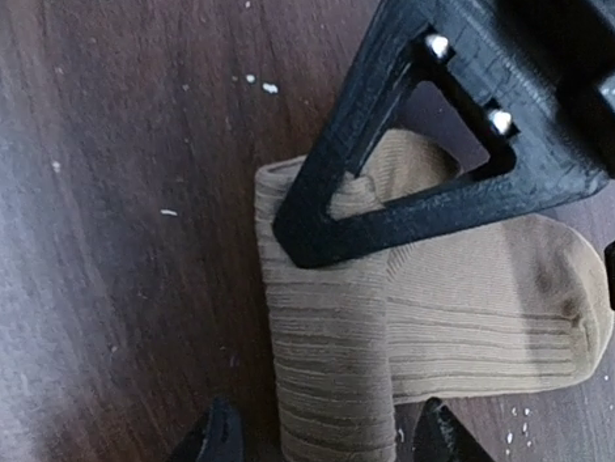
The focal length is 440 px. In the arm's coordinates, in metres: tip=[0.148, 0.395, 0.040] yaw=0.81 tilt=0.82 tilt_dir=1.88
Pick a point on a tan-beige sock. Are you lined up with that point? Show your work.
Tan-beige sock: pixel (495, 309)
Where the gripper would land if lowered vertically: (298, 407)
Gap right in the image ≈ 0.087 m
Gap up in the image ≈ 0.023 m
Image right, in the arm's axes = (cos(yaw), sin(yaw)) = (cos(0.81), sin(0.81)) = (0.689, 0.724)
Image up, in the arm's axes = (-sin(yaw), cos(yaw)) = (-0.724, 0.689)
Move = gap right × image right + gap up × image up = 0.087 × (0.689, 0.724) + 0.023 × (-0.724, 0.689) = (0.043, 0.079) m
Target = tip + move = (0.148, 0.395) + (0.043, 0.079) = (0.191, 0.474) m
Distance to move = √(0.043² + 0.079²) = 0.090 m
Lined up (within 0.02 m)? 0.090 ≥ 0.02, so no
